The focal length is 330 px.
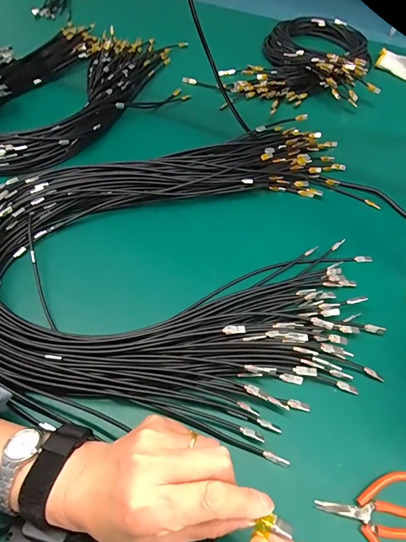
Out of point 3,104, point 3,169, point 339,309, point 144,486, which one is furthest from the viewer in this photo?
point 3,104

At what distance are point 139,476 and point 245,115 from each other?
64.0cm

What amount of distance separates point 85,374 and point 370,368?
0.297 metres

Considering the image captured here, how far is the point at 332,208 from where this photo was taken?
51.4 cm

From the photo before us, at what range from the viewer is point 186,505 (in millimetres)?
179

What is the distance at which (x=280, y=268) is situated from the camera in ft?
1.419

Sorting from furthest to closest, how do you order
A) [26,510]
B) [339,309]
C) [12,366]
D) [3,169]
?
1. [3,169]
2. [339,309]
3. [12,366]
4. [26,510]

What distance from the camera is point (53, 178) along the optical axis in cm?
45.6

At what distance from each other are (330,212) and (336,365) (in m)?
0.252

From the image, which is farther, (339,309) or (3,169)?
(3,169)

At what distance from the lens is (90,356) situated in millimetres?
330

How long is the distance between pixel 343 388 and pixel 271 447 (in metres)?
0.100

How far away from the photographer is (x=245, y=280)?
420 mm

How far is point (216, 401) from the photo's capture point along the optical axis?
33.2 cm

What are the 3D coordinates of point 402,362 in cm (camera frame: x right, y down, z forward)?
(22.0, 10.1, 36.8)

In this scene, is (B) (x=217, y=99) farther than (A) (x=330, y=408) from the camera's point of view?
Yes

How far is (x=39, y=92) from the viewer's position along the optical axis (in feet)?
2.206

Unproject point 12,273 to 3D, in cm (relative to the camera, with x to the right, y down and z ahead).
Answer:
(-23.9, 0.3, 42.0)

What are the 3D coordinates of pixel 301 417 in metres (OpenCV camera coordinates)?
(0.098, 0.146, 0.333)

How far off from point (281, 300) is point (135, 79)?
0.572 meters

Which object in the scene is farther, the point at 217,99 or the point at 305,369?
the point at 217,99

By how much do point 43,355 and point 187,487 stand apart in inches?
8.21

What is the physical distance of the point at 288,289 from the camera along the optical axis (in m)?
0.409
